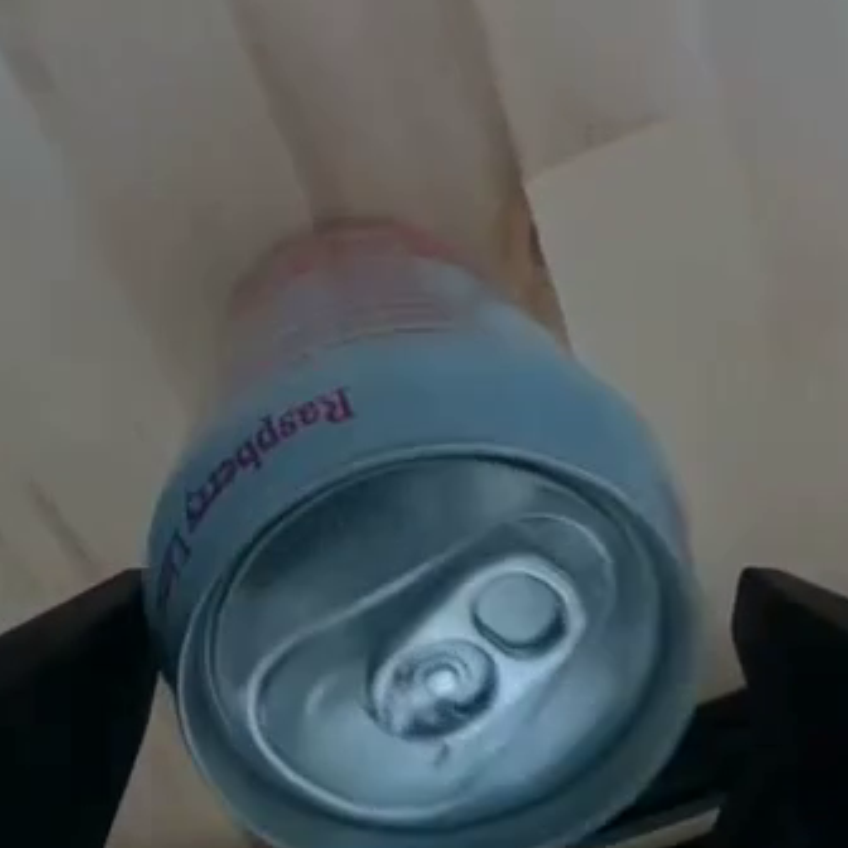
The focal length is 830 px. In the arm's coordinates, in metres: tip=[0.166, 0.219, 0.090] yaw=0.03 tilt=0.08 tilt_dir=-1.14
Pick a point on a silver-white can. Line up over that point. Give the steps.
Silver-white can: at (415, 604)
Spot straight below the gripper: (442, 597)
Error right in the picture ≈ -0.006 m
Error up in the picture ≈ 0.013 m
Picture right, in the arm's axes = (cos(yaw), sin(yaw)) = (cos(0.03), sin(0.03)) = (1.000, 0.030)
Picture up, in the arm's axes = (-sin(yaw), cos(yaw)) = (-0.030, 1.000)
Move = error right × picture right + error up × picture up = -0.006 × (1.000, 0.030) + 0.013 × (-0.030, 1.000) = (-0.006, 0.013) m
New position = tip + move = (0.166, 0.219) + (-0.006, 0.013) = (0.160, 0.232) m
Distance to move = √((-0.006)² + 0.013²) = 0.014 m
Lined up before moving (within 0.02 m)? 0.014 < 0.02, so yes
